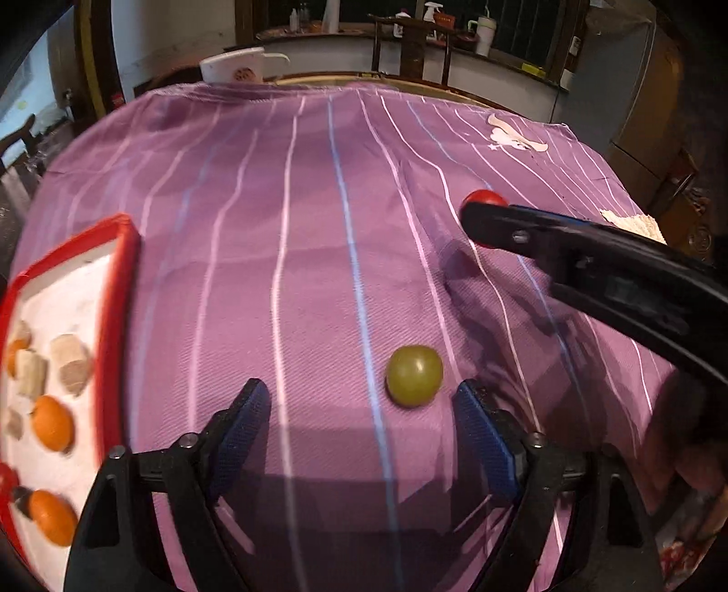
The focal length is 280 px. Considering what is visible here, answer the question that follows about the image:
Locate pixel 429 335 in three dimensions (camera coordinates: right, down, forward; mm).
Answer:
(35, 15, 142)

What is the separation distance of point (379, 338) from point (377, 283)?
0.034 m

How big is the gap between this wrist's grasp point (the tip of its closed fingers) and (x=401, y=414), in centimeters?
2.5

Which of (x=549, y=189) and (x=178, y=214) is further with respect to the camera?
(x=549, y=189)

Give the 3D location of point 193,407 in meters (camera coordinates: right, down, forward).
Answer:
(-0.081, 0.049, 0.110)

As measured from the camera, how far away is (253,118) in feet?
0.967

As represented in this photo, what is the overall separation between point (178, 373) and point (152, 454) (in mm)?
65

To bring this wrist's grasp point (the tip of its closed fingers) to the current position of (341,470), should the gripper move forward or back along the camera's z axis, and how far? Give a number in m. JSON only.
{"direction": "back", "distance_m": 0.026}

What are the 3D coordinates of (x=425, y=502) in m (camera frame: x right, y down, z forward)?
(0.027, 0.085, 0.097)

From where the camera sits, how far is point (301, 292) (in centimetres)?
15.1

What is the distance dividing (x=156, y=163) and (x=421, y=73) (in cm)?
133.9

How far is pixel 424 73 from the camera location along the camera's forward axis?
1.029m

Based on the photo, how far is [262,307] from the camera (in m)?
0.143

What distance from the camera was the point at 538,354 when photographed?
0.140 m

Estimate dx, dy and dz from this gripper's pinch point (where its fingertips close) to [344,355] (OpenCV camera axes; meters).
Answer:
(-0.009, -0.011, 0.004)

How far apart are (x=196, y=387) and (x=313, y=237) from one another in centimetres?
11.2

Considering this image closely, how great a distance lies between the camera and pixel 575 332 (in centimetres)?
15.1

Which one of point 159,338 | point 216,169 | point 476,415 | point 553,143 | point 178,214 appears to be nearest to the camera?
point 476,415

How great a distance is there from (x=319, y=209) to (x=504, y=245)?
4.95 inches

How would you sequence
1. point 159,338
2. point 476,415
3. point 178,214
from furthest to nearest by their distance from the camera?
point 178,214, point 159,338, point 476,415

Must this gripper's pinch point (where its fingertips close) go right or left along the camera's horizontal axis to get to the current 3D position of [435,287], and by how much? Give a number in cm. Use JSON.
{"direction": "right", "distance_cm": 4.2}

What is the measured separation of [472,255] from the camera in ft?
0.565

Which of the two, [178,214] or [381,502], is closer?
[381,502]

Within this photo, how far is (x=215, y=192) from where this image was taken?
192 millimetres

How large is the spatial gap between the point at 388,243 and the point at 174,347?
5.56 inches

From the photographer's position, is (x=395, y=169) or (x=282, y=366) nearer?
(x=282, y=366)

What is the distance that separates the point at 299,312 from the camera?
0.474 feet
